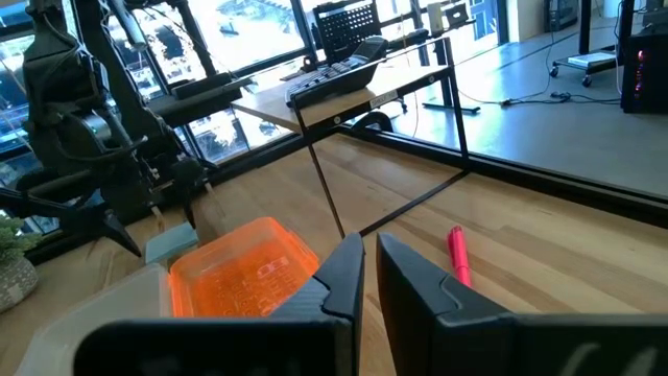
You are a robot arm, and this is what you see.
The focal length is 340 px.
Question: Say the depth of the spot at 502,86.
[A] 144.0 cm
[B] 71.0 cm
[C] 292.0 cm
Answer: [C]

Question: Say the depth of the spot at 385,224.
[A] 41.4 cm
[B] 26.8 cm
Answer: [A]

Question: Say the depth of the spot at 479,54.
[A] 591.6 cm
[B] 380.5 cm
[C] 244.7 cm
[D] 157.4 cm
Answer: [B]

